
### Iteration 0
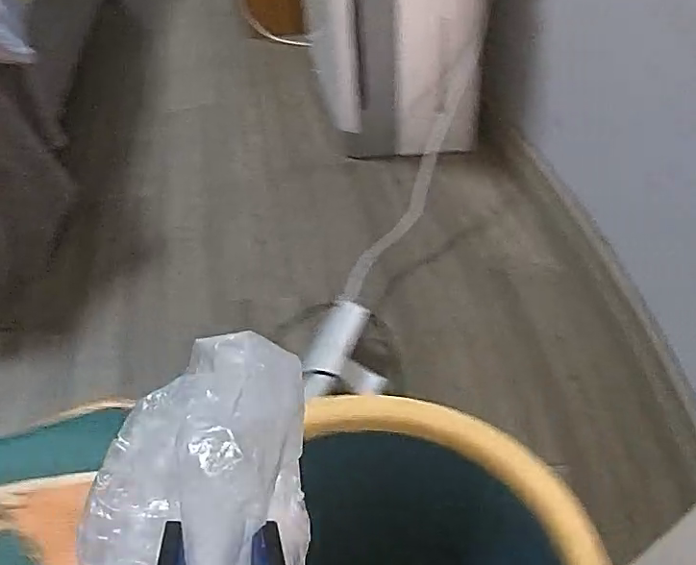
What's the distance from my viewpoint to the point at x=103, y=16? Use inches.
69.3 in
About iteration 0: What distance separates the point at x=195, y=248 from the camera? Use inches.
33.5 in

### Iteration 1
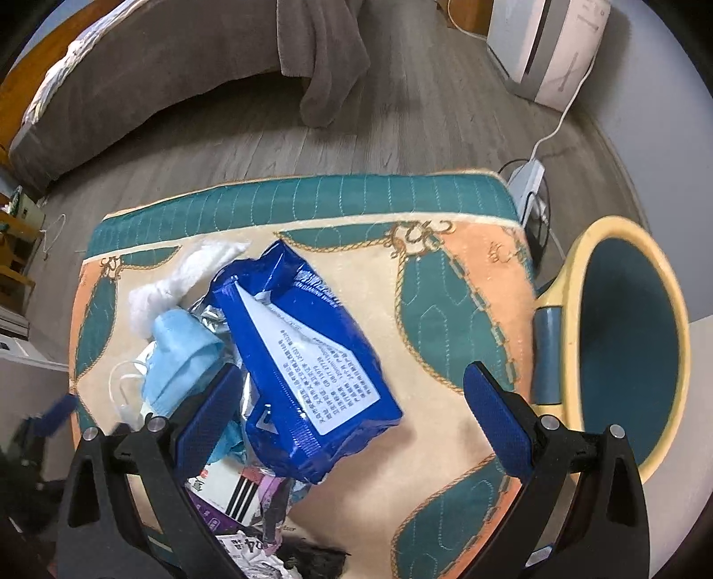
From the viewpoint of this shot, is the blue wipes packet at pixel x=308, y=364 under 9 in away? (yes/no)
yes
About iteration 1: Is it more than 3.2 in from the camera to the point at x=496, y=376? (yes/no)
yes
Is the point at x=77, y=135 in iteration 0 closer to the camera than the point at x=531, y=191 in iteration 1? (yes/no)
no
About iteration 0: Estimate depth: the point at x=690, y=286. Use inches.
22.8 in
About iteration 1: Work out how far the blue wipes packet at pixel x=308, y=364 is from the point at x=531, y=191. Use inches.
18.7 in
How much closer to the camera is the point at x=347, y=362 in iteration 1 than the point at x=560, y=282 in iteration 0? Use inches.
26.5 in
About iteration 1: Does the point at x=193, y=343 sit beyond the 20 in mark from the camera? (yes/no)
no
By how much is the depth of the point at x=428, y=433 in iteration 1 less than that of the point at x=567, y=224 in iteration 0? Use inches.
26.2 in
